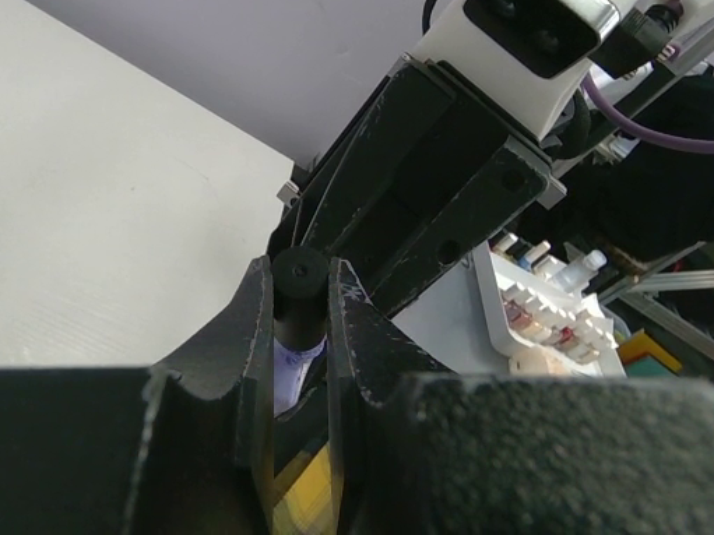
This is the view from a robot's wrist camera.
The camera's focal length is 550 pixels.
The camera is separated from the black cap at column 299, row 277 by 13.2 centimeters.
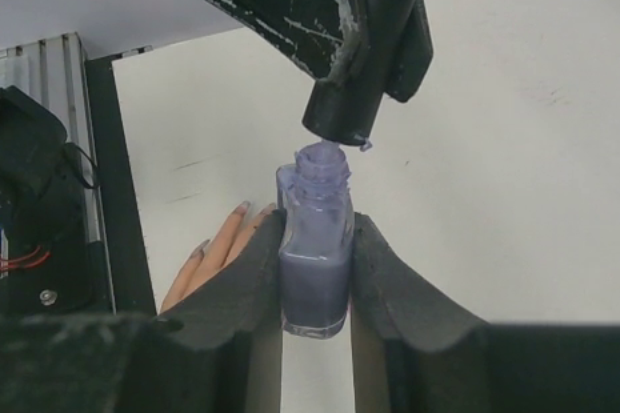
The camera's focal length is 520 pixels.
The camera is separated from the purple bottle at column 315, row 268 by 11.7 centimeters.
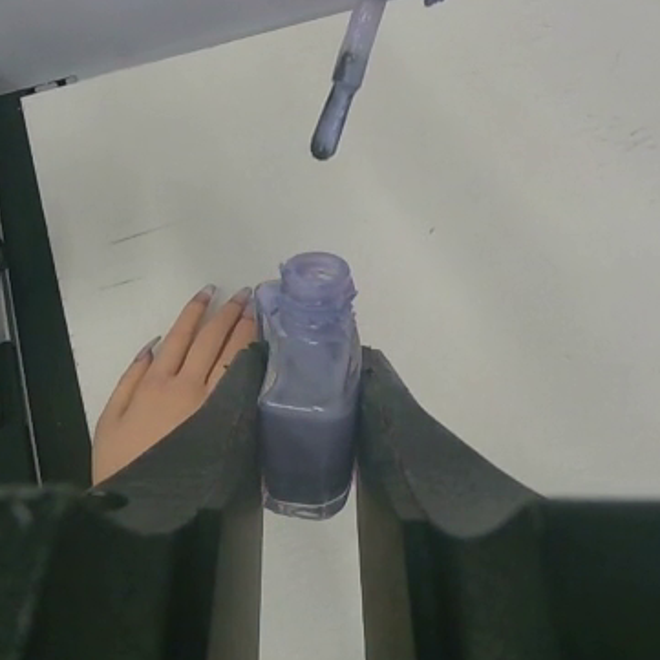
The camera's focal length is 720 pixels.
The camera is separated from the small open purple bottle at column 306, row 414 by 11.6 centimeters.
